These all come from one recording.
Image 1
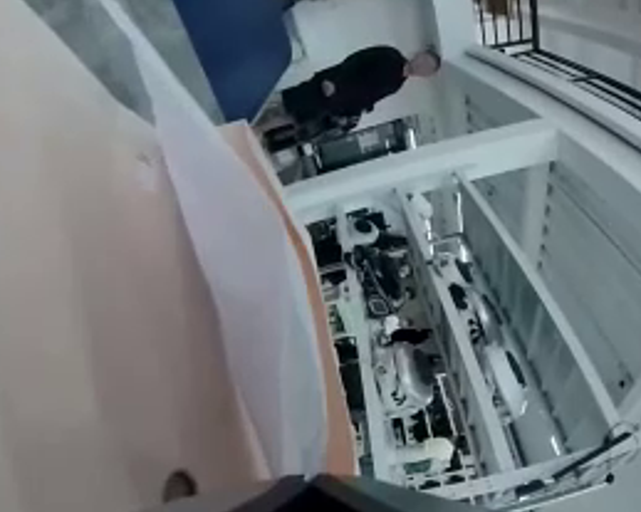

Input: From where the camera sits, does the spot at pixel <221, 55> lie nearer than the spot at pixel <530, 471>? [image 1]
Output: yes
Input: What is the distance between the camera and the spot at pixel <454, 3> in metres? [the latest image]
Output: Roughly 3.84 m from the viewpoint.
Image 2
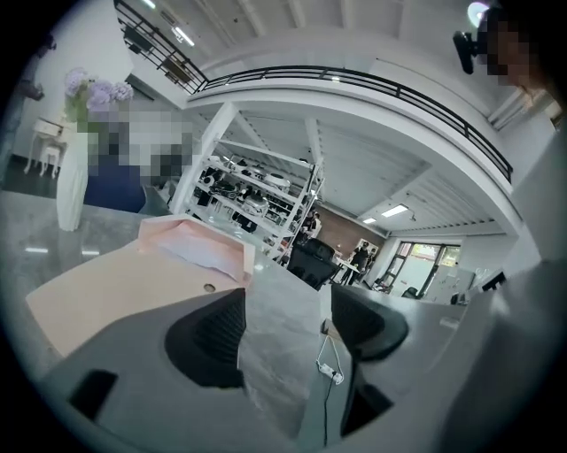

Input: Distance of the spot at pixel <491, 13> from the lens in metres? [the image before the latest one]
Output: Its depth is about 4.13 m.
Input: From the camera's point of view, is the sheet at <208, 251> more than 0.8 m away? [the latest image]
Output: no
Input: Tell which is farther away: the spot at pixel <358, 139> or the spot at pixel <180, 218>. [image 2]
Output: The spot at pixel <358, 139>, by depth.
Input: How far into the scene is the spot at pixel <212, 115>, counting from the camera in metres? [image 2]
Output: The depth is 2.95 m.
